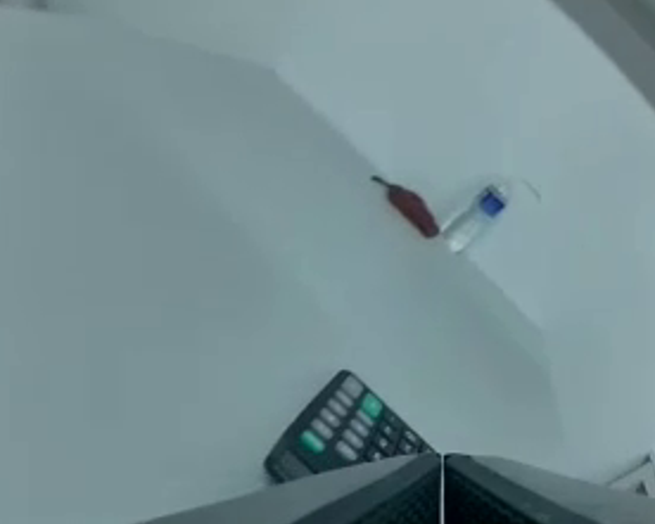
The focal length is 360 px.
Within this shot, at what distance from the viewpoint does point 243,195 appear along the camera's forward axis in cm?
39.7

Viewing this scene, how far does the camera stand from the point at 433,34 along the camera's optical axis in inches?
26.80

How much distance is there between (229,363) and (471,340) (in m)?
0.38

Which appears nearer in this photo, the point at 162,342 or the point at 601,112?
the point at 162,342

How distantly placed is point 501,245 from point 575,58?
0.44 metres

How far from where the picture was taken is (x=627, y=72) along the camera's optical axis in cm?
51.7

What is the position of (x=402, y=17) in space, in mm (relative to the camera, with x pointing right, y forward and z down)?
(135, 700, -539)

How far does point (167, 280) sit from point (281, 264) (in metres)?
0.12

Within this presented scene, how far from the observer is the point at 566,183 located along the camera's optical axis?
2.092ft

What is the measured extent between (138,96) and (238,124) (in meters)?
0.15

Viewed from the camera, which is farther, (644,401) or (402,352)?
(644,401)

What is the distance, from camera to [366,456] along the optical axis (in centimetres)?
21.6

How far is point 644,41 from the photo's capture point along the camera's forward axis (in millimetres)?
482

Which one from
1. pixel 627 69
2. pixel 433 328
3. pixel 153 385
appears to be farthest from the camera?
pixel 627 69

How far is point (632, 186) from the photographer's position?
56.9cm

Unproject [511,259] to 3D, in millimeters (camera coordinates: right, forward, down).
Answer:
(412, 737, -10)

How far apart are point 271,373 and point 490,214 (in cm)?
61.4

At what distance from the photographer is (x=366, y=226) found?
0.55m

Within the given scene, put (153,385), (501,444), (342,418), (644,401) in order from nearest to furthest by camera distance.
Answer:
(153,385)
(342,418)
(501,444)
(644,401)

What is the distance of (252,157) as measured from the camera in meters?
0.48

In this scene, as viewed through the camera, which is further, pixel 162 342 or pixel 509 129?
pixel 509 129

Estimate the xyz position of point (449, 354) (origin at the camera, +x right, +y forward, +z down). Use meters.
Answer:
(0.152, 0.427, 0.119)

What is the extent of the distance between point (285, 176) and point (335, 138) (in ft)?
1.10
